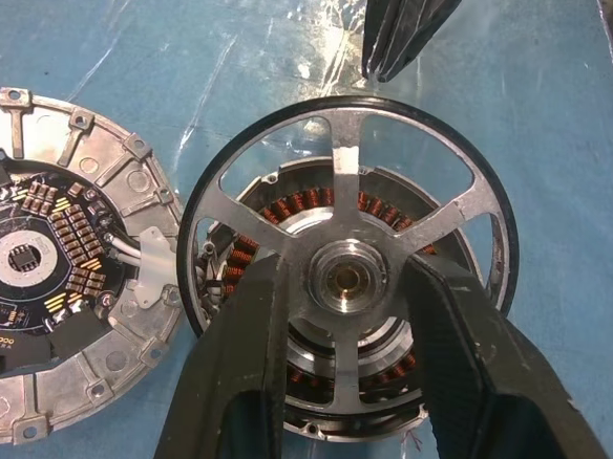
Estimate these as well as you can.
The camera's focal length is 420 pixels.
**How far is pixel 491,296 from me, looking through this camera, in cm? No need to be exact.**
Somewhere near 11 cm.

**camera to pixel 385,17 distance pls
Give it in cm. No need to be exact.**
13 cm.

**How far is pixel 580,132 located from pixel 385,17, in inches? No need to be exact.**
I get 6 in.

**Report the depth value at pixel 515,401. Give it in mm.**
Roughly 58 mm from the viewpoint.

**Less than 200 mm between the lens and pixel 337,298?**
Yes

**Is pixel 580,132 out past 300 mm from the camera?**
No

